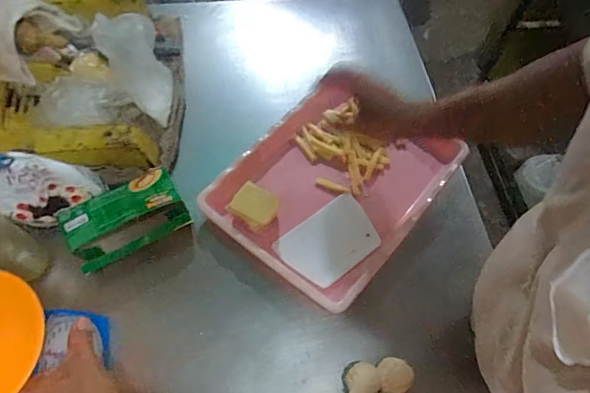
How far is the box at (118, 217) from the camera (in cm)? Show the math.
Opposite edges: (68, 247), (178, 191)
Physical span ~ 17.8 cm
Span in pixels = sqrt((178 - 68)**2 + (247 - 191)**2) = 123 px
Focal length ~ 400 px
Distance from the camera = focal length * physical span / span in pixels = 400 * 17.8 / 123 = 57.9 cm
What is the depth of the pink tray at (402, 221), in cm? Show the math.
Opposite edges: (457, 140), (324, 309)
Physical span ~ 34.7 cm
Span in pixels = sqrt((457 - 324)**2 + (309 - 140)**2) = 215 px
Distance from the camera = focal length * physical span / span in pixels = 400 * 34.7 / 215 = 64.6 cm
